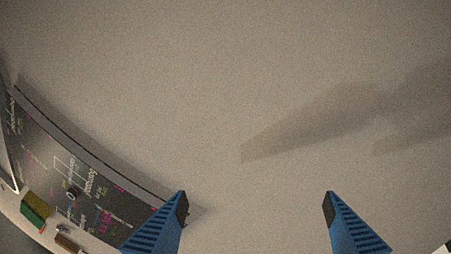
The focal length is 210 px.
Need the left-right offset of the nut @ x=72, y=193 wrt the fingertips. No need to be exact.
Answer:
That's 20 cm left.
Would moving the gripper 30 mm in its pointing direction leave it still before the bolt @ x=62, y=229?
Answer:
no
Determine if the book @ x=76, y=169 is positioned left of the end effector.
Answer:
yes
